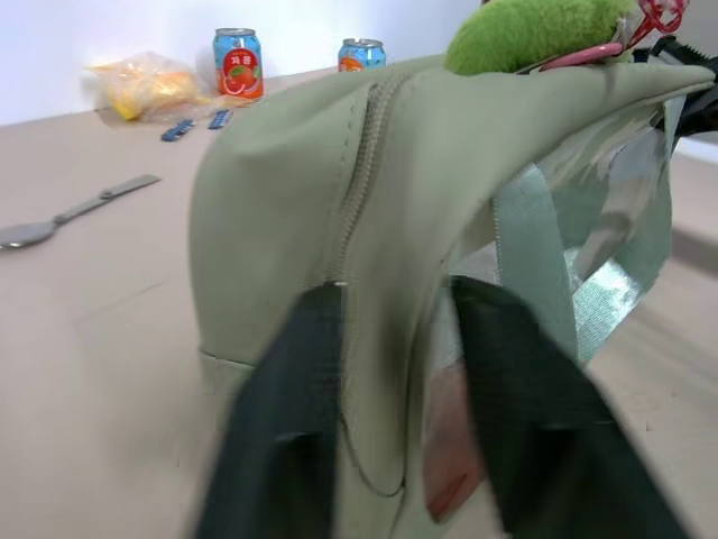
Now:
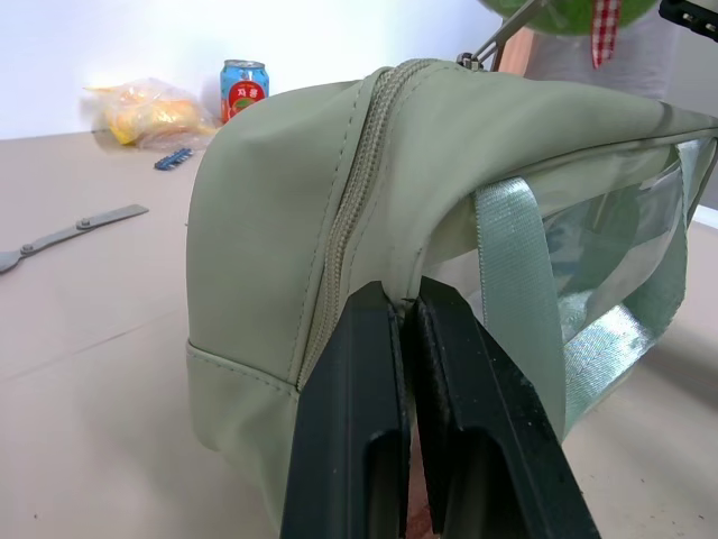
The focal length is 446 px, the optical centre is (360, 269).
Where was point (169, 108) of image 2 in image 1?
[168, 81]
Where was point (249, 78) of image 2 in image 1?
[241, 45]
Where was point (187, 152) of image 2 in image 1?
[190, 123]
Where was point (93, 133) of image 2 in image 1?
[96, 111]
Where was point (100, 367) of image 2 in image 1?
[141, 312]
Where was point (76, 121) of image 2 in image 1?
[79, 101]
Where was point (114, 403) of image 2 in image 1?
[158, 339]
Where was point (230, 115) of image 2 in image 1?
[226, 85]
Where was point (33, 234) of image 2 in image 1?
[60, 206]
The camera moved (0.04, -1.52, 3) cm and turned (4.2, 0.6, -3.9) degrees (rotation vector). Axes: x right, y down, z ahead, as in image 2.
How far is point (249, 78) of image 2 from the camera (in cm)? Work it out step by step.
Same point in image 1: (241, 45)
Lens distortion: small
With the camera's turn undone = (241, 45) rotated by (-4.2, -0.6, 3.9) degrees = (254, 77)
Parallax in x = 254 - 249 = 5 px, too small to triangulate
Depth ≈ 58.1 cm
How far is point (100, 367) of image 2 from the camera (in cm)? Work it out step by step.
Same point in image 1: (141, 312)
Lens distortion: small
With the camera's turn undone = (141, 312) rotated by (-4.2, -0.6, 3.9) degrees = (130, 330)
Parallax in y = 330 - 367 = -37 px
Pixels from centre = 330 - 269 = 61 px
Depth = (focal length · move down - pixels from centre · move ahead) / parallax = (446 · (-1.52) - 61 · 3) / (-37) = (-677.92 - 183) / (-37) = -860.92 / (-37) = 23.3 cm
